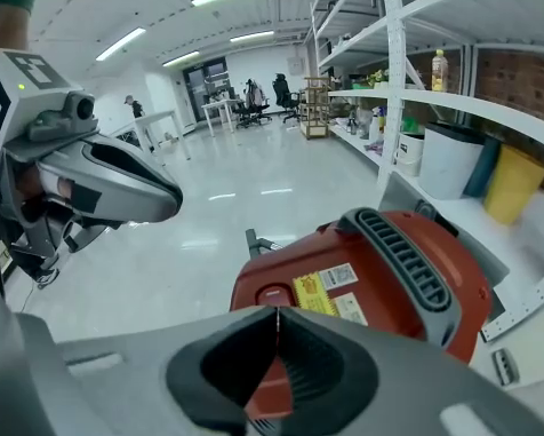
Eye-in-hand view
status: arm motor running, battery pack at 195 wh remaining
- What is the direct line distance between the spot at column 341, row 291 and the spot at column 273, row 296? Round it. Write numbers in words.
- Six centimetres.
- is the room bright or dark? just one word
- bright
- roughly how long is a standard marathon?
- about 42 kilometres
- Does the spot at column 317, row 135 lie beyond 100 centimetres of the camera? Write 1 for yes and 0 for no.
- 1
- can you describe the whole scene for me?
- it's a bright room with a shiny pale floor, seen from a gripper whose dark fingers are at the bottom. a red and grey machine with a yellow label sits just past them, and white shelves with bins and bottles run along the right. desks and office chairs are at the far end, and part of another robot arm or device shows on the left.
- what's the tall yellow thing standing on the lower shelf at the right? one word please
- bin
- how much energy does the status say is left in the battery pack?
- 195 wh
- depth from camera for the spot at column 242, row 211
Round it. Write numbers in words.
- One hundred six centimetres.
